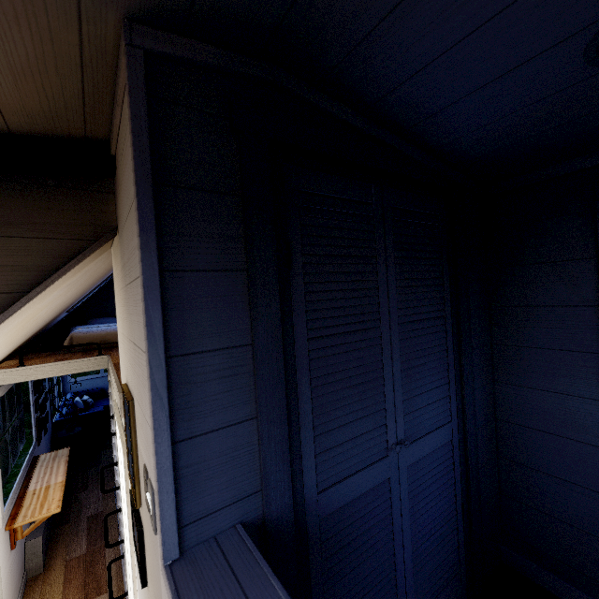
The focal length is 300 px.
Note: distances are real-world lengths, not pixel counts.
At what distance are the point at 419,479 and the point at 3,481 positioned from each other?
473 inches

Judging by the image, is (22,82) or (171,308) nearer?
(171,308)

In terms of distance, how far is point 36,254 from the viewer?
123 centimetres

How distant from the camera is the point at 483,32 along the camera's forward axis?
0.81 meters

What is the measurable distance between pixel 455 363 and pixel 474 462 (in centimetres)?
55

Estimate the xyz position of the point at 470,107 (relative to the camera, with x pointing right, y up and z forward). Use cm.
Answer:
(63, 70, 110)

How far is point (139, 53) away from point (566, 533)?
2617mm

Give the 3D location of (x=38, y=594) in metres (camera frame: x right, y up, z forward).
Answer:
(-2.98, -3.38, 3.43)

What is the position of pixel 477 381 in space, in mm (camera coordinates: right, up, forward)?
(988, -454, 1660)

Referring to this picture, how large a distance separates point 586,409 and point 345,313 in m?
1.32

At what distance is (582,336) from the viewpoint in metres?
1.42

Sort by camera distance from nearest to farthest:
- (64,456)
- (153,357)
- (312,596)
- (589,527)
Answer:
(153,357)
(312,596)
(589,527)
(64,456)

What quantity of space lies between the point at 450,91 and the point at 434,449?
1.48 meters

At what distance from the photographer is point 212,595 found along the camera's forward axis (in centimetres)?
65

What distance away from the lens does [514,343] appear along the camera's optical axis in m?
1.66

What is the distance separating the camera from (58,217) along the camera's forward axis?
1.27 metres

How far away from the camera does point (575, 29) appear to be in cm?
80

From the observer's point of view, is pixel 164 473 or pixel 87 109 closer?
pixel 164 473

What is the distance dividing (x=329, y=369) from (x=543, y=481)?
1476mm

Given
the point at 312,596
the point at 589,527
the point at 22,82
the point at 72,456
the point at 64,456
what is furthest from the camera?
the point at 72,456

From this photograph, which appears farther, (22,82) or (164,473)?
(22,82)

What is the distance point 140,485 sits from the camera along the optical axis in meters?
1.22

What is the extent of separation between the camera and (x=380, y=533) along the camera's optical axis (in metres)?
1.20
